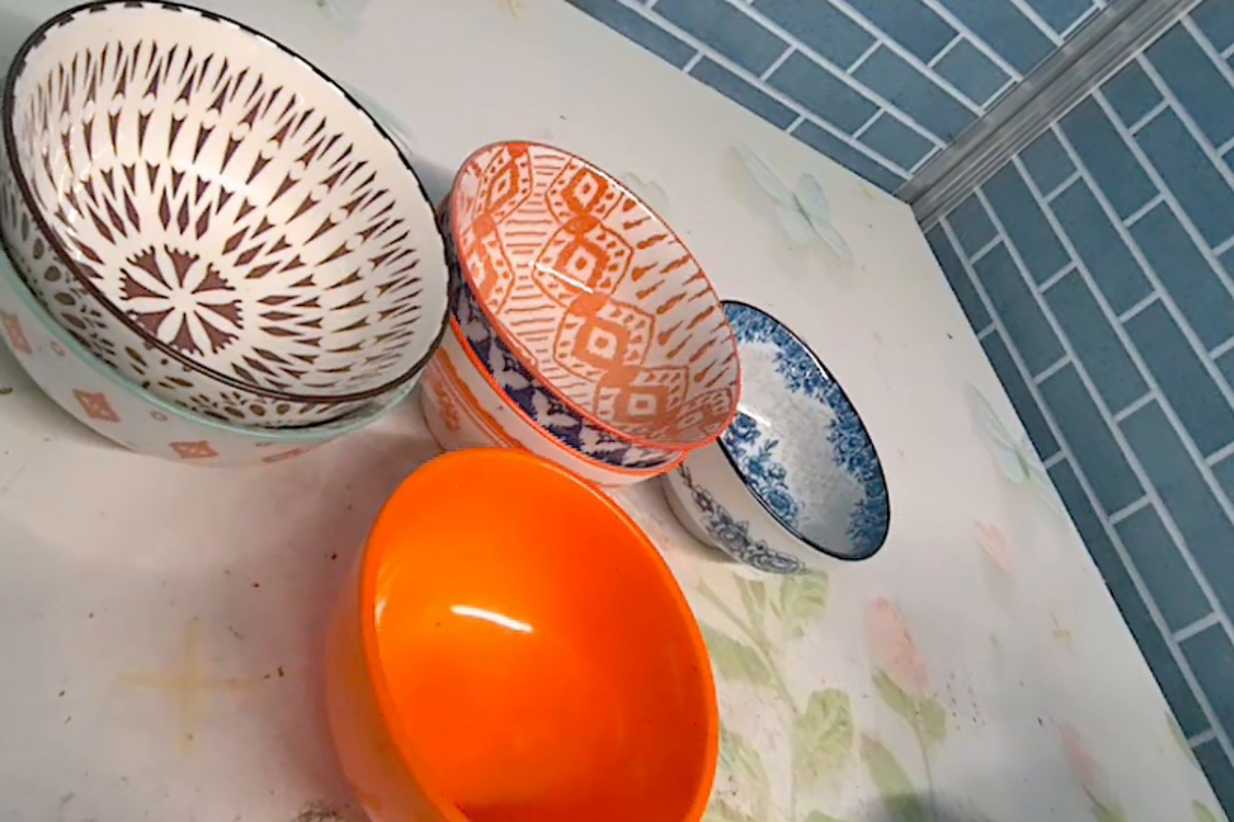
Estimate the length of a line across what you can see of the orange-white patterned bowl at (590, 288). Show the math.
Real size ~ 12.1 cm
Opposite edges: (456, 179), (734, 416)
Size in pixels = sqrt((734 - 456)**2 + (416 - 179)**2) = 365 px
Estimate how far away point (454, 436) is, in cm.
32.3
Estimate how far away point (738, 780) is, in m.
0.364
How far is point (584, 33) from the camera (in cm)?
62.4
